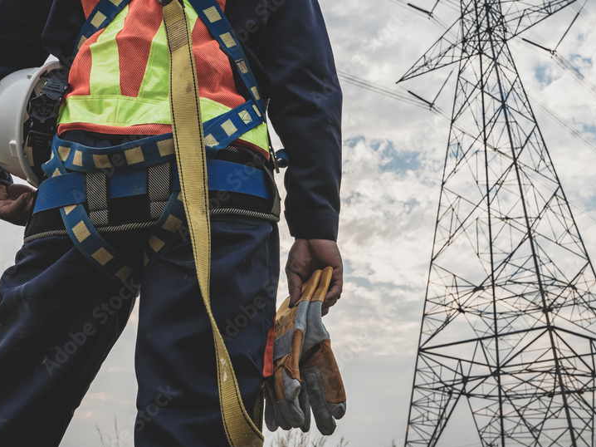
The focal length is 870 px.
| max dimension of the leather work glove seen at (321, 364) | 0.25 m |
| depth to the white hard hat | 1.43 m |
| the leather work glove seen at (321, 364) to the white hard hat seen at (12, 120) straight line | 0.64 m |
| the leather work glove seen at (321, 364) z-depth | 1.37 m |
